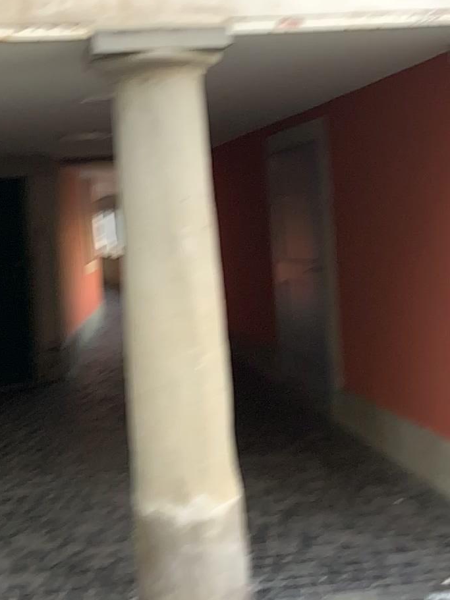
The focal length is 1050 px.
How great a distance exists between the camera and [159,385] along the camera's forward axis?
4.00m

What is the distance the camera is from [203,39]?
3.88m

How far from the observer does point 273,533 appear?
4.96 meters

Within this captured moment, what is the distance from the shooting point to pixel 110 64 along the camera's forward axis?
4.11 m

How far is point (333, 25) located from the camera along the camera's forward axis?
406 centimetres

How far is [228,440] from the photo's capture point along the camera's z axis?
4.22 m

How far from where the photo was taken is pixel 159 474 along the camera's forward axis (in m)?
4.03

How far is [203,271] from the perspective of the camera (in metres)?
4.03
